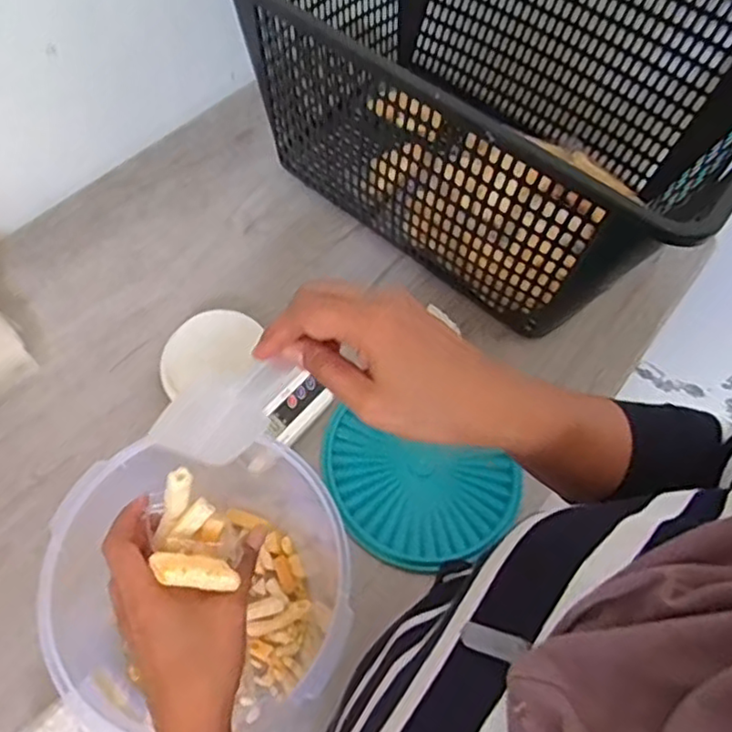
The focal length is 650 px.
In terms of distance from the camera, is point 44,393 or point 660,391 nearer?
point 44,393

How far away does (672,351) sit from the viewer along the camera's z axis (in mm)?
1174

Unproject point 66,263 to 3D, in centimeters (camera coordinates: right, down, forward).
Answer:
(-37.6, -13.0, 78.1)

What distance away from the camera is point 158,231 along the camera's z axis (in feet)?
2.69

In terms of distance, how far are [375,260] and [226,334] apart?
0.728 ft

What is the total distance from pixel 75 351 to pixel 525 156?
529 millimetres

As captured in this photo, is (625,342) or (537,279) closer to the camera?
(537,279)

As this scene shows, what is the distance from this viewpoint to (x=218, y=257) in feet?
2.65

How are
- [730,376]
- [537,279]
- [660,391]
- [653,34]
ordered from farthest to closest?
1. [660,391]
2. [730,376]
3. [653,34]
4. [537,279]

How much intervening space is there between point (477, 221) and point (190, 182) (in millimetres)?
419

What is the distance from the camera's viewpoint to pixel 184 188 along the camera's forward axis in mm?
852

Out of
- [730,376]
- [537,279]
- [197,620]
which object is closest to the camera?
[197,620]

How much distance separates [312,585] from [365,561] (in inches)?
2.36

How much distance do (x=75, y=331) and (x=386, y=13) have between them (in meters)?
0.62

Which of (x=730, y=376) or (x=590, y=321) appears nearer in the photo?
(x=590, y=321)

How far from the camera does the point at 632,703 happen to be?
24.7 centimetres

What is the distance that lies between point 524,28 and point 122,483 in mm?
780

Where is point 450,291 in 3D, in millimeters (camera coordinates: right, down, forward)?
(105, -97, 815)

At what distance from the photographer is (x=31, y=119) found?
0.70 metres

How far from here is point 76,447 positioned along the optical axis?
2.237 feet

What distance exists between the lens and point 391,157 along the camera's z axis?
67.3 centimetres

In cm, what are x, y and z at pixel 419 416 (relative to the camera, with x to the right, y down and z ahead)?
(2.7, 2.3, 33.9)

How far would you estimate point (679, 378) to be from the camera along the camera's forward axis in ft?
3.98
